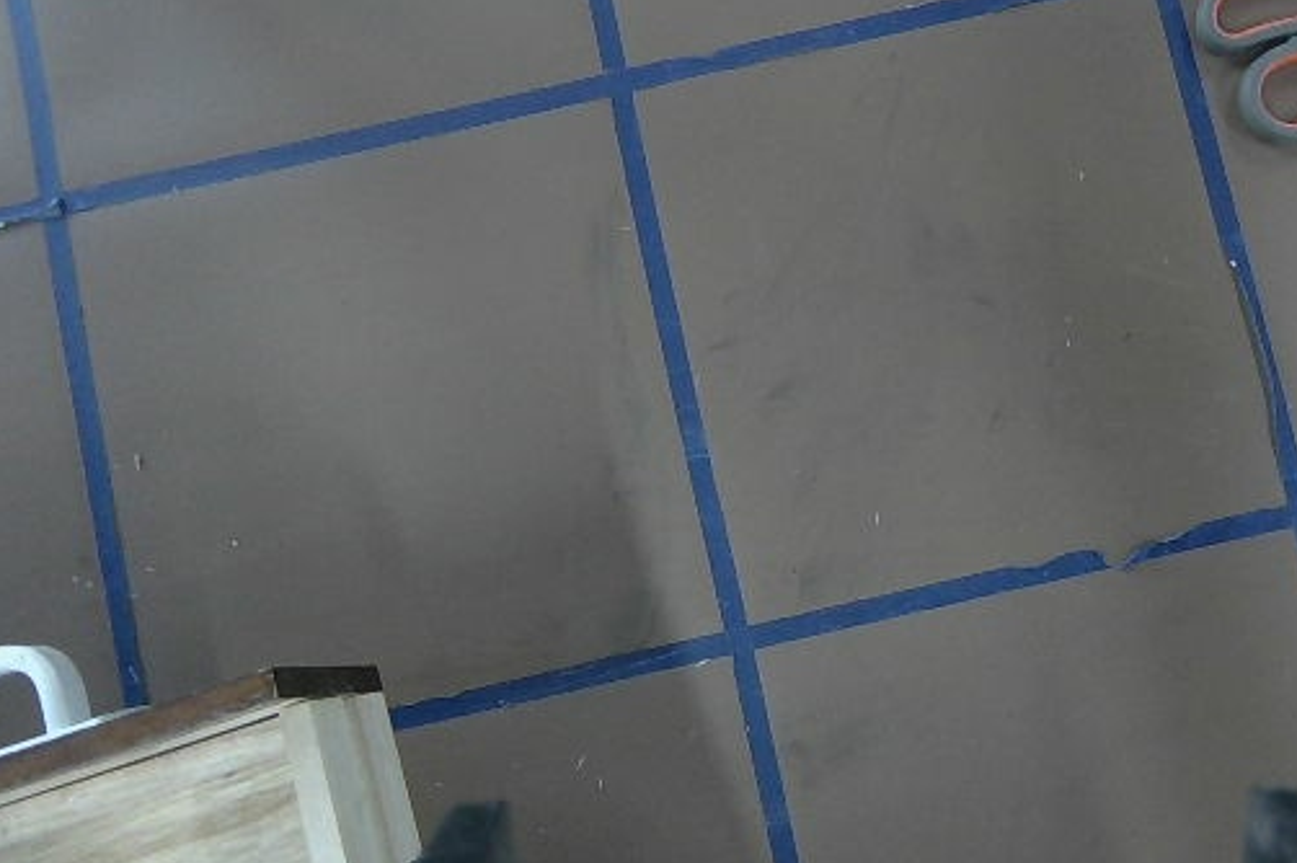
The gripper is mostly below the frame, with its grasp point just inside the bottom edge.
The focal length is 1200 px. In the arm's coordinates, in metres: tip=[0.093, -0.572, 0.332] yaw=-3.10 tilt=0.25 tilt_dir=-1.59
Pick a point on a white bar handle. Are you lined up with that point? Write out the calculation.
White bar handle: at (47, 670)
Spot straight below the gripper: (810, 647)
Error right in the image ~ -0.229 m
Error up in the image ~ 0.008 m
Image right, in the arm's axes = (cos(yaw), sin(yaw)) = (cos(-3.10), sin(-3.10)) = (-0.999, -0.042)
Image up, in the arm's axes = (-sin(yaw), cos(yaw)) = (0.042, -0.999)
Move = error right * image right + error up * image up = -0.229 * (-0.999, -0.042) + 0.008 * (0.042, -0.999) = (0.229, 0.002) m
Target = tip + move = (0.093, -0.572) + (0.229, 0.002) = (0.322, -0.570) m
Distance to move = sqrt(0.229**2 + 0.002**2) = 0.229 m
Lined up (within 0.02 m)? 0.229 >= 0.02, so no
